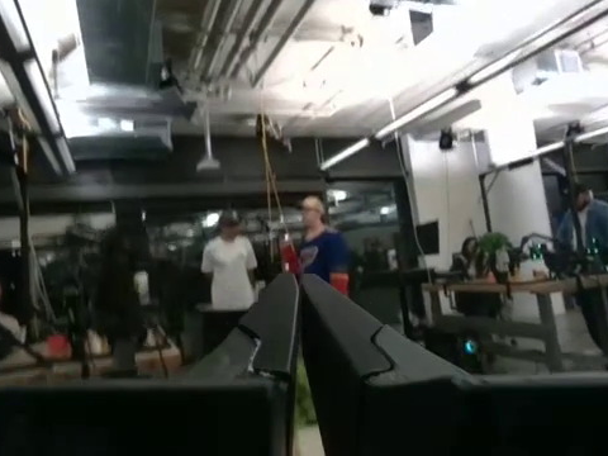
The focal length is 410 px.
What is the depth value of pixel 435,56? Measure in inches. 144.8 inches
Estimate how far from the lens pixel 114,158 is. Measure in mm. 4752 millimeters
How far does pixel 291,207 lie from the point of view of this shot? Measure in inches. 206.5 inches
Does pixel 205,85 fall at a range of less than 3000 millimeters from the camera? nope
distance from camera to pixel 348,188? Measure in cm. 553.8 centimeters
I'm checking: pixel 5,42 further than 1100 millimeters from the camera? yep
